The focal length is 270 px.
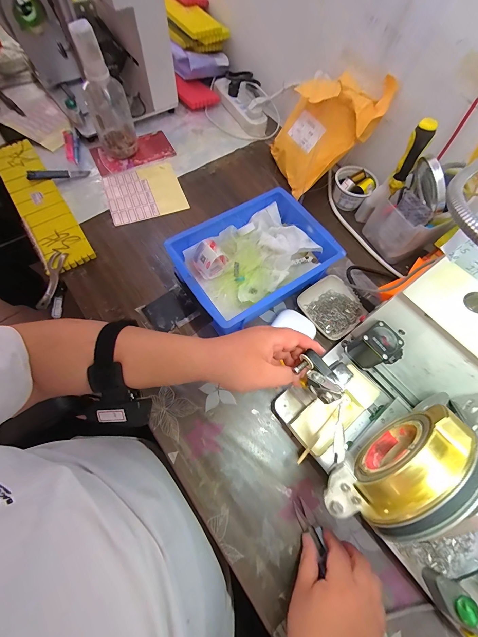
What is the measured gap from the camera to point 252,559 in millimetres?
332

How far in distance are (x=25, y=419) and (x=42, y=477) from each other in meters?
0.207

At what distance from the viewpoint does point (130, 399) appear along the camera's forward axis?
318 mm

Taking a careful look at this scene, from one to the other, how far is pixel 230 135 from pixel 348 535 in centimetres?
79.2

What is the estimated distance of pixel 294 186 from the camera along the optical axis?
0.580 m

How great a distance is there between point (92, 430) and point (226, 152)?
630 millimetres

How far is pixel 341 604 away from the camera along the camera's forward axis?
266mm

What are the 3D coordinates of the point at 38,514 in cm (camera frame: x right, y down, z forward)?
(-16.6, 16.3, 22.6)

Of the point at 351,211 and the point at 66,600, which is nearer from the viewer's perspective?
the point at 66,600

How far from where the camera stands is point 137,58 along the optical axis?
586mm

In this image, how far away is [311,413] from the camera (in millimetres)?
382

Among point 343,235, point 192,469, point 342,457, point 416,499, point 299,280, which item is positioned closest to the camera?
point 416,499

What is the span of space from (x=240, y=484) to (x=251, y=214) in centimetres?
43.0

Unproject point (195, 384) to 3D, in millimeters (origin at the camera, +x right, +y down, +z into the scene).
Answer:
(-67, 100, 414)

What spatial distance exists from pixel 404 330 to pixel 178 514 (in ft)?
1.166

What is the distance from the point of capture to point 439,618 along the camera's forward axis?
319mm

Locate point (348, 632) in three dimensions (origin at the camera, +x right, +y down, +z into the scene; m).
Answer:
(0.102, 0.293, 0.254)

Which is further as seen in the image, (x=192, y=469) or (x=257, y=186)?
(x=257, y=186)

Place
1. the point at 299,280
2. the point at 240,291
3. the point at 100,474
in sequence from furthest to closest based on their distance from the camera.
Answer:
the point at 240,291, the point at 299,280, the point at 100,474

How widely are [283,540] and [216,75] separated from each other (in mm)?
969

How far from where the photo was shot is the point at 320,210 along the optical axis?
564 millimetres

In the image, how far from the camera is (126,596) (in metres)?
0.243

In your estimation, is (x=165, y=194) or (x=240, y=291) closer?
(x=240, y=291)
